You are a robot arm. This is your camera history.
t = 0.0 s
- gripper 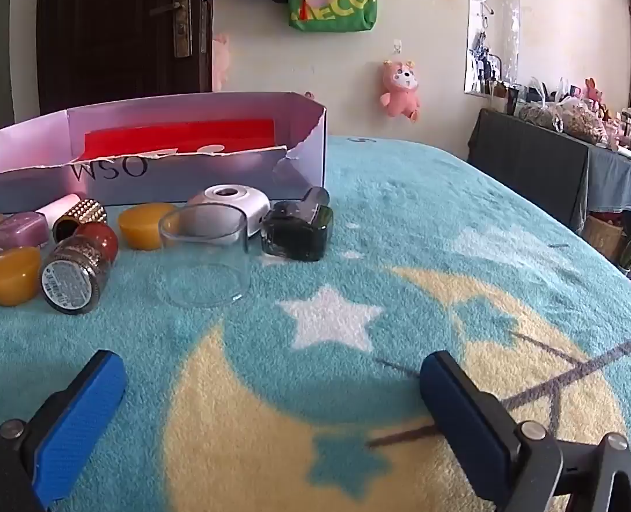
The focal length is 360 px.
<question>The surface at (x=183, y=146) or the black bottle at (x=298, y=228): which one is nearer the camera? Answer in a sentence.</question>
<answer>The black bottle at (x=298, y=228) is closer to the camera.</answer>
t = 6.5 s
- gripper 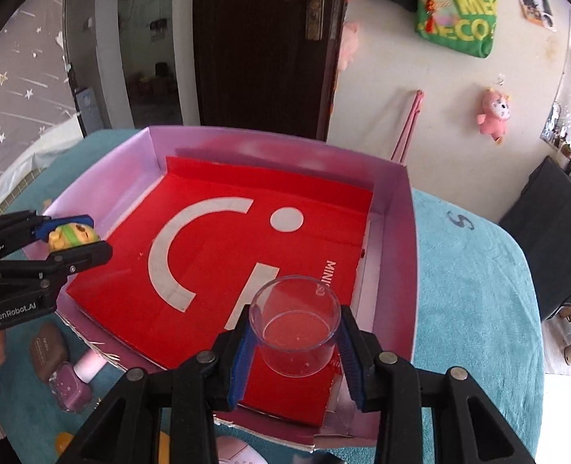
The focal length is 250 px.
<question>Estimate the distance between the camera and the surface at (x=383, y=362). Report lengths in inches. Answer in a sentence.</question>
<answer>The depth is 2.7 inches.</answer>
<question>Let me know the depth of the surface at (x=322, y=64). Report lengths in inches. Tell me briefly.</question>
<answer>About 26.2 inches from the camera.</answer>
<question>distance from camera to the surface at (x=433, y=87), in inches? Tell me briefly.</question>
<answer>30.4 inches or so.</answer>
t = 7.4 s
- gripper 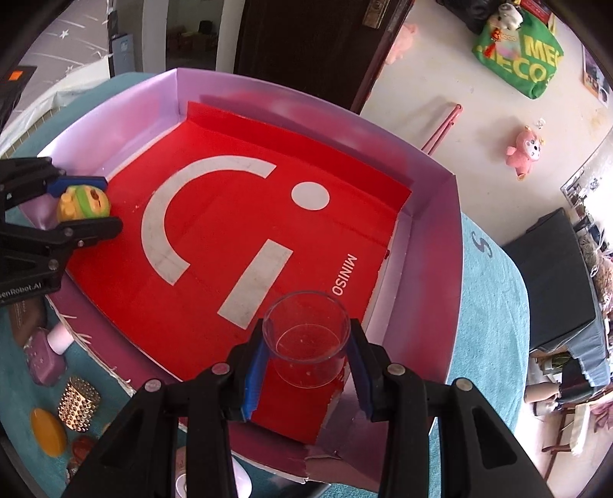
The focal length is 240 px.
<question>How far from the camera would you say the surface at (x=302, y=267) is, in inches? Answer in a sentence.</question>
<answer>It's roughly 6.3 inches from the lens.</answer>
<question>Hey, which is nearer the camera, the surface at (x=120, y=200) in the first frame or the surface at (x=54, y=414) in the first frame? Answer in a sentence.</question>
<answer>The surface at (x=54, y=414) in the first frame is nearer.</answer>
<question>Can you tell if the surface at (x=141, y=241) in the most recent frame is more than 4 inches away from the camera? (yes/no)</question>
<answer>yes</answer>
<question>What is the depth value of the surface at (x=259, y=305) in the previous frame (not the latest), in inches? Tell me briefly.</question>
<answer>Depth: 4.4 inches.</answer>
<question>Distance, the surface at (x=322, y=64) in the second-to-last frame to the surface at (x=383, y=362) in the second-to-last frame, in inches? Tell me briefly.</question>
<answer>Roughly 33.5 inches.</answer>
